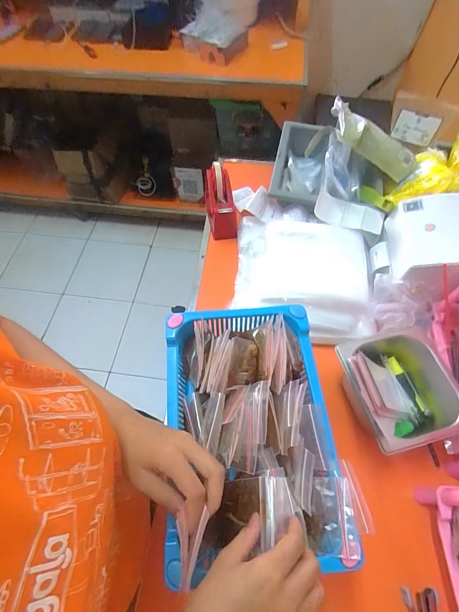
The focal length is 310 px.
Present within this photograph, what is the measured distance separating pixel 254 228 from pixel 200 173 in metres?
1.12

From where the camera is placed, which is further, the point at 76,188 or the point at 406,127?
the point at 76,188

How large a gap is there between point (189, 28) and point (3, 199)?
142.0 centimetres

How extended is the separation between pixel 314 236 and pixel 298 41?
4.327 feet

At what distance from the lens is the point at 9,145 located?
1.68m

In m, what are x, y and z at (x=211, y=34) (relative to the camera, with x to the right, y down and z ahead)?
(-0.070, -1.047, 1.242)

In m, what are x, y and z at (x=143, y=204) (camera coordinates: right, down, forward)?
(-0.516, -0.603, 1.860)

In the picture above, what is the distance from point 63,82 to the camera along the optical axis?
1191 mm

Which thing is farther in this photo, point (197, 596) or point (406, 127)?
point (406, 127)

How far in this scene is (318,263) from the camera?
71.0 centimetres

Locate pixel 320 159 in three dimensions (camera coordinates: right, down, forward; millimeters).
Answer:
(251, -405, 874)

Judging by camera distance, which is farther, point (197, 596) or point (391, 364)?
point (391, 364)

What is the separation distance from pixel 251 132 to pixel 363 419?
59.30 inches

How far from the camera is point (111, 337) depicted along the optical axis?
1.81 meters

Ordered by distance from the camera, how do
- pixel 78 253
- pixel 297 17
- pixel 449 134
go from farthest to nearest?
1. pixel 78 253
2. pixel 297 17
3. pixel 449 134

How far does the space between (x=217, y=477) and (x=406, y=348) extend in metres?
0.42

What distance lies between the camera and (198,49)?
1195 millimetres

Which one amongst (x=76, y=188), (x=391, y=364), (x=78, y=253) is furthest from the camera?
(x=78, y=253)

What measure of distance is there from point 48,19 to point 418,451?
1923 mm

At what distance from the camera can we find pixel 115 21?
4.437 ft

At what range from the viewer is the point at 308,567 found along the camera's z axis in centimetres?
25.8

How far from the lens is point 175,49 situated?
123.6 cm

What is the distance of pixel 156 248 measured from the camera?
196.0 cm
